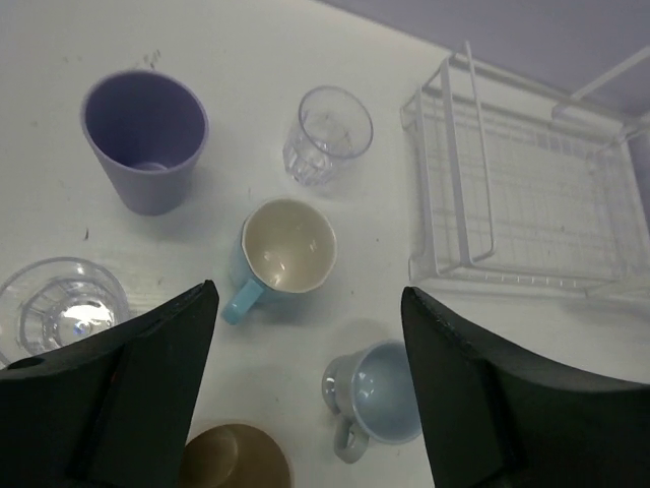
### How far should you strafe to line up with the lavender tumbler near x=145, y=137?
Left: 6.5 in

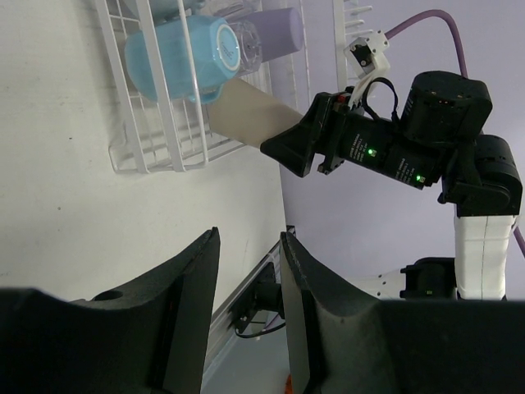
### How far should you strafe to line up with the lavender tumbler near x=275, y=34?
Right: 0.8 in

